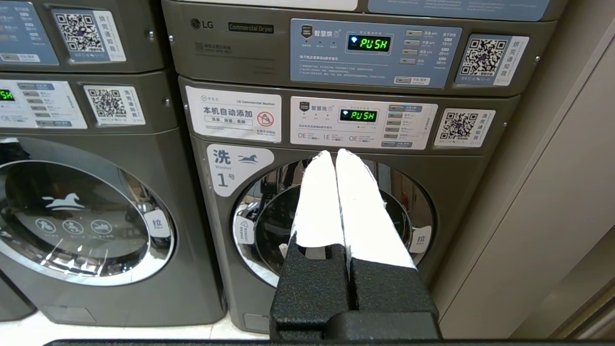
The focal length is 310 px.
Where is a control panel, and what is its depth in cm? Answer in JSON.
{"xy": [374, 48], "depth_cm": 52.3}
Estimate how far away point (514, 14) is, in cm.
49.0
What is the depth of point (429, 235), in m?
0.830
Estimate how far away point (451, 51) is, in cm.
52.4
